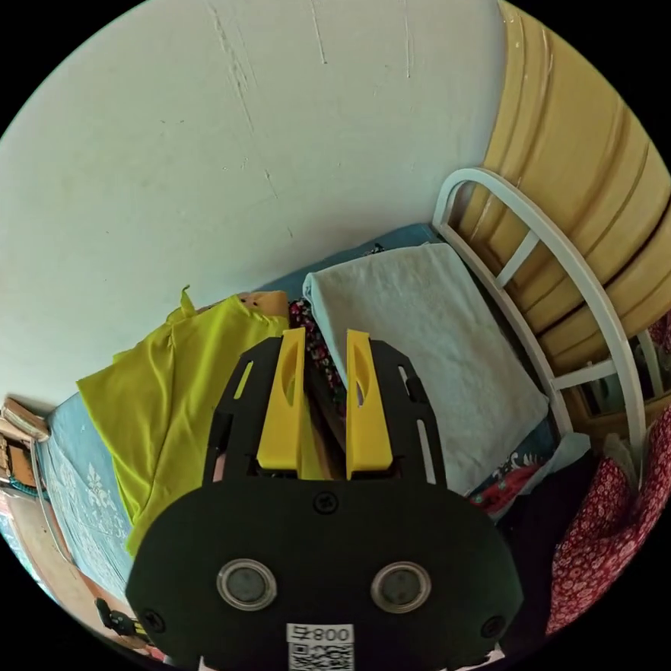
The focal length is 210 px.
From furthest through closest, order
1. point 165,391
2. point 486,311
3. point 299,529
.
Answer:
point 486,311 > point 165,391 > point 299,529

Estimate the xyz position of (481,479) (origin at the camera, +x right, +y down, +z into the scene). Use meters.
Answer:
(0.310, 0.299, 0.326)

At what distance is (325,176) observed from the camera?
1.487 feet

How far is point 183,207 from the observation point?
0.368 meters

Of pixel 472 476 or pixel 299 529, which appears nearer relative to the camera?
pixel 299 529

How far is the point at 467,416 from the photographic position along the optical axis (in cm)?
33.6

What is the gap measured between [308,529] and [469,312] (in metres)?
0.462

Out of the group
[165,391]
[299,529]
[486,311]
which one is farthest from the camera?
[486,311]

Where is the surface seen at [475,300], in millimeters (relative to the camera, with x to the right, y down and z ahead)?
(300, -76, 398)

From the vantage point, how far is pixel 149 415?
0.244 metres

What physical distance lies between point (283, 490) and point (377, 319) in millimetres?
339

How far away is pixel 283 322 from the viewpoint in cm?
34.1

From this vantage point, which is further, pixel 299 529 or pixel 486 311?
pixel 486 311

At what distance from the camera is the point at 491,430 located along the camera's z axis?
0.329m

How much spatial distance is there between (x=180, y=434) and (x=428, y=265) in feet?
1.768

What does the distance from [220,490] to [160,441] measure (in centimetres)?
33.3

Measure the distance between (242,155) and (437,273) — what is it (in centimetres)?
48.3

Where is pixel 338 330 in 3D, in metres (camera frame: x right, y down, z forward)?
(0.004, -0.008, 0.336)

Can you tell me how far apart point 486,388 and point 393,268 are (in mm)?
296

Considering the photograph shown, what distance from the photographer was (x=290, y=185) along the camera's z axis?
0.445 metres

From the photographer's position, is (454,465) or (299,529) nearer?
(299,529)

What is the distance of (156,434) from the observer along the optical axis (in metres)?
0.239

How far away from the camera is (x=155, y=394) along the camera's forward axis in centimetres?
26.0
